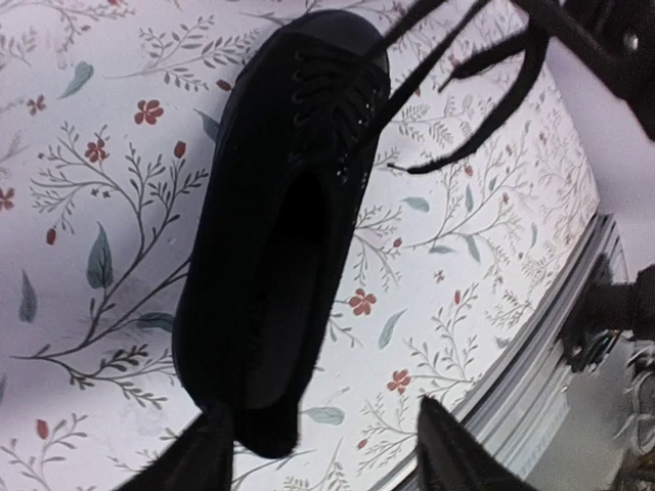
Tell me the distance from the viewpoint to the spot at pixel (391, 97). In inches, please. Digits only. 10
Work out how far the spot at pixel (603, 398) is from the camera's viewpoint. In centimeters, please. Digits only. 39
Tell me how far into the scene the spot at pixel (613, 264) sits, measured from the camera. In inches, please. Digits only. 17
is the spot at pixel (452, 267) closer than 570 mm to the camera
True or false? true
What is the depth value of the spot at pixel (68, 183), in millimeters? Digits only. 144
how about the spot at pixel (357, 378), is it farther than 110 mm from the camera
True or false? true
